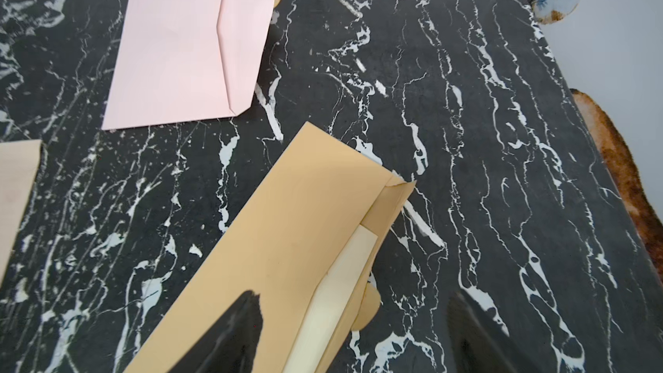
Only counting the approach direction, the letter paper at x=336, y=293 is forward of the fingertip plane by 7 cm.
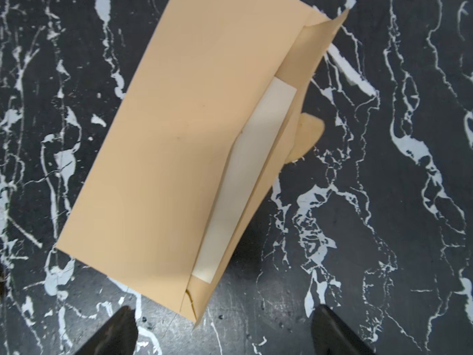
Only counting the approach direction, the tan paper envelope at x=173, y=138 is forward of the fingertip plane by 9 cm.
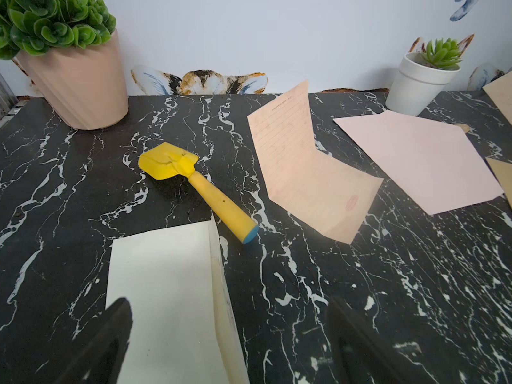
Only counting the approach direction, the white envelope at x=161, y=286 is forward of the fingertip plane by 8 cm.
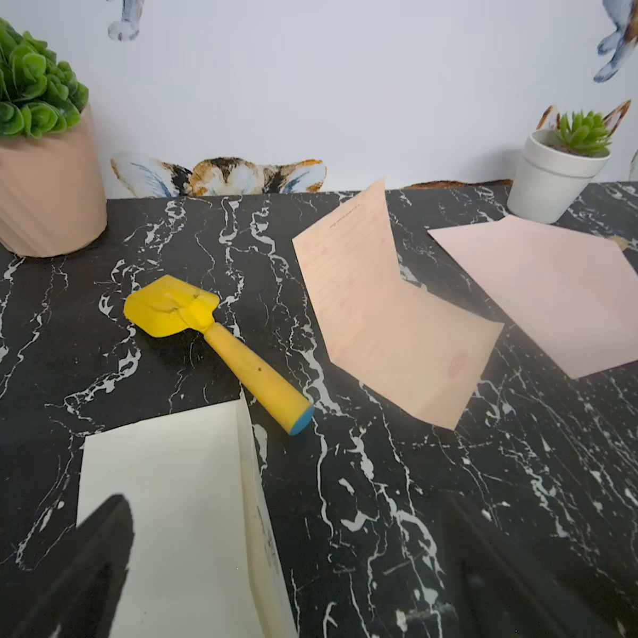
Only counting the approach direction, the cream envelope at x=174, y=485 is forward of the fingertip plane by 9 cm.
